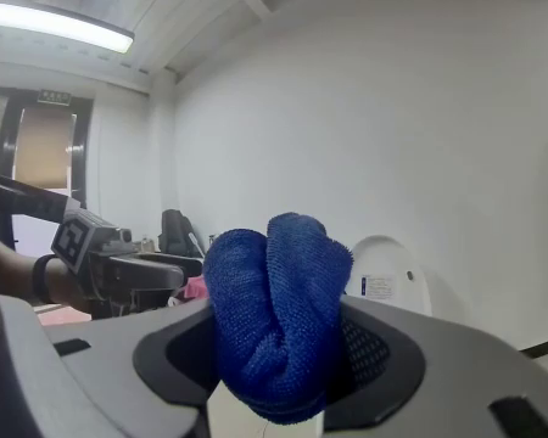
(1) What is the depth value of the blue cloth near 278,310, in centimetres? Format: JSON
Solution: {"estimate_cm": 7.9}
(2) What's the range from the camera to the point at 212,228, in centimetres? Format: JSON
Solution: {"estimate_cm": 158.5}
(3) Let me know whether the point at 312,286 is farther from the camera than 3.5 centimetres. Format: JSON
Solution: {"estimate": true}
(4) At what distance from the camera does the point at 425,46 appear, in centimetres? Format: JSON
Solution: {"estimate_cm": 58.4}
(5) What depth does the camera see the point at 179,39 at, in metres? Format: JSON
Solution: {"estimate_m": 1.270}
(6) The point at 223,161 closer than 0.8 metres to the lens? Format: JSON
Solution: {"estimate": false}
